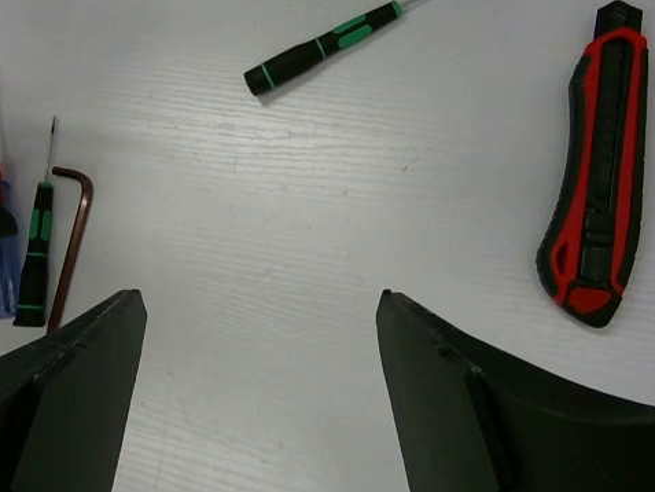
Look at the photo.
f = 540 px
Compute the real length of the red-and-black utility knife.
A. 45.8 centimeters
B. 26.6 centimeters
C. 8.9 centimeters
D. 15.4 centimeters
D.
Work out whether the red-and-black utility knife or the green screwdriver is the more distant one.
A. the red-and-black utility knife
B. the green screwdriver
B.
